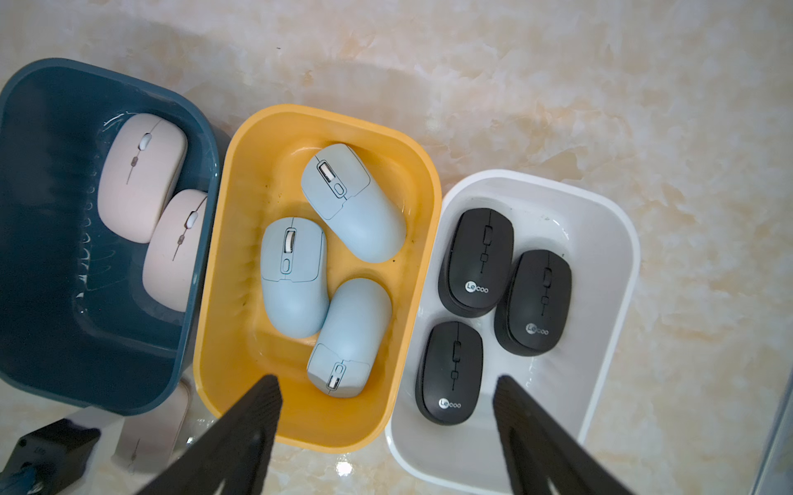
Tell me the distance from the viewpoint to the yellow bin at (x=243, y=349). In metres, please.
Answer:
Depth: 0.27 metres.
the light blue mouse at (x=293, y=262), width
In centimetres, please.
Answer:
About 6 centimetres across.
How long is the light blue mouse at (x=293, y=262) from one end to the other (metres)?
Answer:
Around 0.10 metres, longest side.
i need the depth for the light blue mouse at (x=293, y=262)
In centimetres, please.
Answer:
The light blue mouse at (x=293, y=262) sits about 24 centimetres away.
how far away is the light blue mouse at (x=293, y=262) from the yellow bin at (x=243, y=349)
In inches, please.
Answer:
Estimated: 4 inches.
